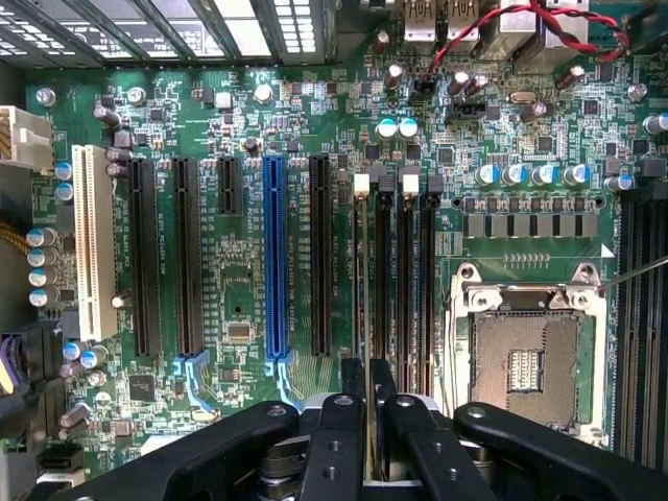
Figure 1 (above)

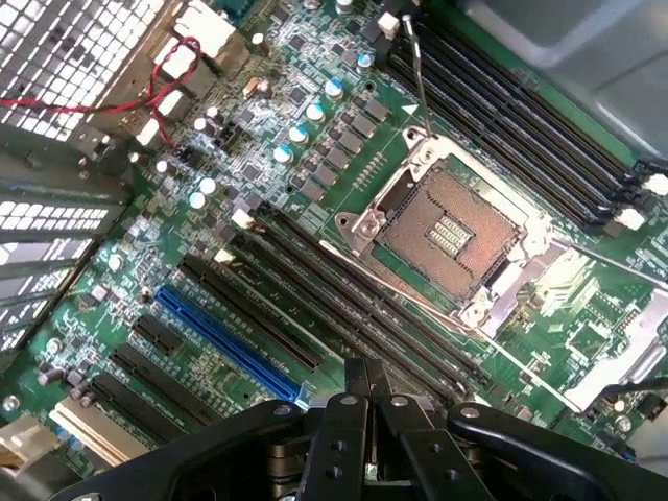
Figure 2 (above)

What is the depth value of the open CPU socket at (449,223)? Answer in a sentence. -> It's roughly 8.3 in from the lens.
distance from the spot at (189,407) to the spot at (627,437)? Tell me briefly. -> Best guess: 9.1 in.
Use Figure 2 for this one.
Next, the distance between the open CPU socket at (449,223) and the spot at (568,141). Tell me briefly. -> Roughly 2.9 in in a straight line.
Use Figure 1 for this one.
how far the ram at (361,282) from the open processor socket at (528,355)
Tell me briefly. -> 3.4 in
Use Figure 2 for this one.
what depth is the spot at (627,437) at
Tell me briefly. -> Close to 8.4 in.
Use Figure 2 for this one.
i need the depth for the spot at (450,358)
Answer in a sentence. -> It's about 8.3 in away.
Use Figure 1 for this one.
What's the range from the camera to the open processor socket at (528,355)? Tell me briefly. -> Maybe 7.6 in.
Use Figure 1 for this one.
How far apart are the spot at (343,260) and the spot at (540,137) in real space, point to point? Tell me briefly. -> roughly 4.2 in
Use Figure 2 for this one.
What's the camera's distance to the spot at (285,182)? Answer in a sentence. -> It's 8.5 in away.
